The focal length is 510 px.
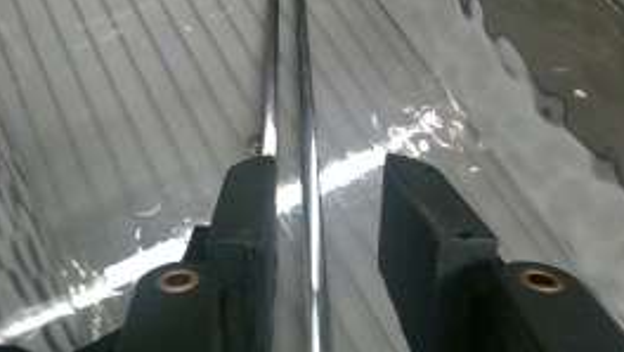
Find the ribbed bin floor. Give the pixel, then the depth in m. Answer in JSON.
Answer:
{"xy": [76, 119], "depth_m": 0.178}

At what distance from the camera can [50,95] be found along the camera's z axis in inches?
7.11

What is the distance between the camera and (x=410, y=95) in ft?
0.641

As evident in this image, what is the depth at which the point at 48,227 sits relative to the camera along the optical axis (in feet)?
0.535

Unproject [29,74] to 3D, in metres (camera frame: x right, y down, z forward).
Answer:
(-0.105, -0.038, 0.183)

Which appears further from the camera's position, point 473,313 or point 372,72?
point 372,72

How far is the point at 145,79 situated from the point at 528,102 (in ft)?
0.433

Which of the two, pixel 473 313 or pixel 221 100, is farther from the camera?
pixel 221 100

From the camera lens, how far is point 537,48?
5.93 inches

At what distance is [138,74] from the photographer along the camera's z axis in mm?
187

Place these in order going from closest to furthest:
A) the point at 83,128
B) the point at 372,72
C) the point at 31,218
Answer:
the point at 31,218, the point at 83,128, the point at 372,72

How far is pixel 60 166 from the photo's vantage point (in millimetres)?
171

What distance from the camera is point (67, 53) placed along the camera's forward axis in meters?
0.188

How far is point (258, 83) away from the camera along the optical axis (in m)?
0.191

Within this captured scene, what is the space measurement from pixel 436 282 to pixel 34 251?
0.382ft

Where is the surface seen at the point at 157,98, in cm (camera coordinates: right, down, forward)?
(-5.7, -2.9, 18.4)

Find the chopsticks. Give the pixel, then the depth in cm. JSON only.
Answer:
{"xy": [303, 64], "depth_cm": 19.5}

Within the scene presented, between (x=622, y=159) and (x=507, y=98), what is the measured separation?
0.041 m

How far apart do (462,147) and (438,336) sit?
0.120m
